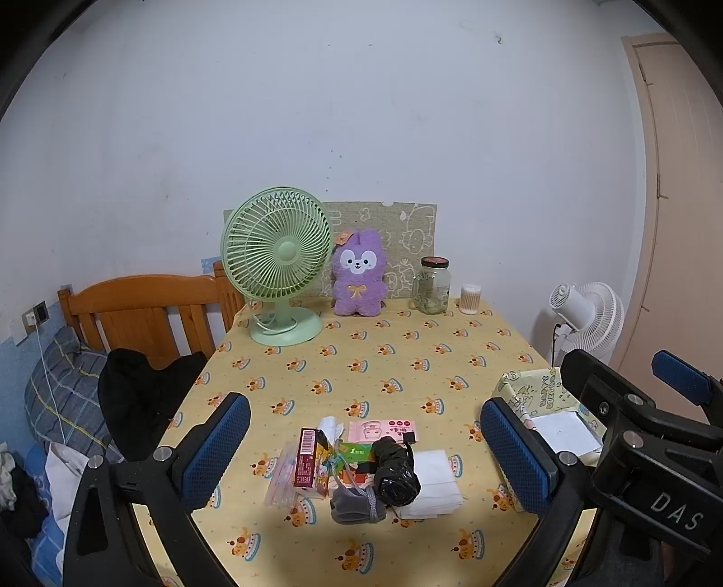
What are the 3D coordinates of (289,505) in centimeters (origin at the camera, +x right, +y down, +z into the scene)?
(-8.4, 21.3, 25.0)

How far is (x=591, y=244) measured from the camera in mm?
776

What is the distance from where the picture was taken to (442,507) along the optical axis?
0.763 feet

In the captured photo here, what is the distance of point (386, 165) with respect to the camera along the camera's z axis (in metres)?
0.655

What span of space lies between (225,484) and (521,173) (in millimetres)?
1001

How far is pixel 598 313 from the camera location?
0.648 m

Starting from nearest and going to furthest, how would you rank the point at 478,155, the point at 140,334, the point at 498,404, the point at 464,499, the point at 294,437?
the point at 498,404
the point at 464,499
the point at 294,437
the point at 478,155
the point at 140,334

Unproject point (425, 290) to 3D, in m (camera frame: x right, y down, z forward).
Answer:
(0.157, -0.065, 0.701)

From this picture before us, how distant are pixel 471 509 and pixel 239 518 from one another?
10.26 inches

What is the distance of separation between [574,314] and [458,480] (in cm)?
69.1

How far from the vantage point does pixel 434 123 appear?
0.609 metres

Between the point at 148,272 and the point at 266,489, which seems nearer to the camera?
the point at 266,489

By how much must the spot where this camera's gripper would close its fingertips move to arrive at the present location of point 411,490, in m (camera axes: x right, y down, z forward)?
(0.042, 0.121, 0.079)

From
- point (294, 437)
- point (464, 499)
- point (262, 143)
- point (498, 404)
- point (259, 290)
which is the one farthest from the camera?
point (262, 143)

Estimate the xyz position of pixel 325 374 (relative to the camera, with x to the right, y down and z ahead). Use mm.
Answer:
(-69, 106, 487)

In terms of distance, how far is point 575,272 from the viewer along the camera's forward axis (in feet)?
2.686

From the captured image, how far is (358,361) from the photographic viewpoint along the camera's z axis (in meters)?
0.525

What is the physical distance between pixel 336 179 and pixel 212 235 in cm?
38.1

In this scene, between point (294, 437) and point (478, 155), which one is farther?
point (478, 155)

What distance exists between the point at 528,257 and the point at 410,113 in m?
0.577

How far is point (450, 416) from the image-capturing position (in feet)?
1.261

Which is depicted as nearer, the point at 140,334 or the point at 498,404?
the point at 498,404

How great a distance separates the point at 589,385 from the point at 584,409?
37.5 centimetres

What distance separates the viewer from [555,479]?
0.054 meters

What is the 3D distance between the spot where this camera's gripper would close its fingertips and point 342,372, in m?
0.370

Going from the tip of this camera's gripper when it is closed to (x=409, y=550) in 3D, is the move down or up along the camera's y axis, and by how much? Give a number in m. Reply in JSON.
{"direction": "down", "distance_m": 0.201}

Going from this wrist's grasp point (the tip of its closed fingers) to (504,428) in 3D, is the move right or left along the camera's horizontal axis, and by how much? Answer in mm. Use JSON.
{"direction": "right", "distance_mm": 49}
